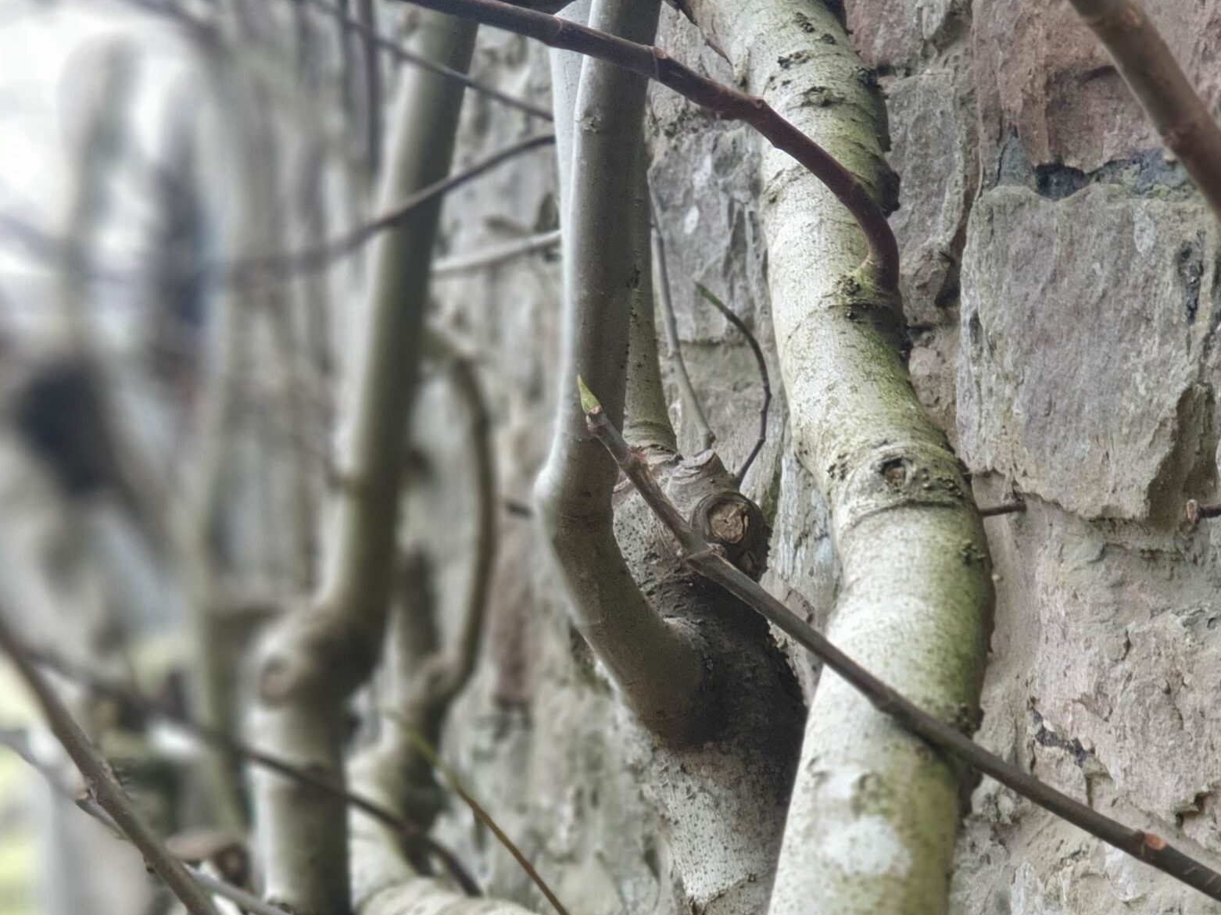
Seen from the camera, the spot at pixel [863, 856] lies at a depth of 95 centimetres.
From the lens, the reddish stone at [1077, 69] is about 106 centimetres away.
In this image, the depth of the spot at pixel [851, 296] is roughly 112 centimetres.
The distance from the camera to the rough stone block at [1083, 344] is 107 centimetres.
The spot at pixel [1025, 361] is at a depth of 110 centimetres.
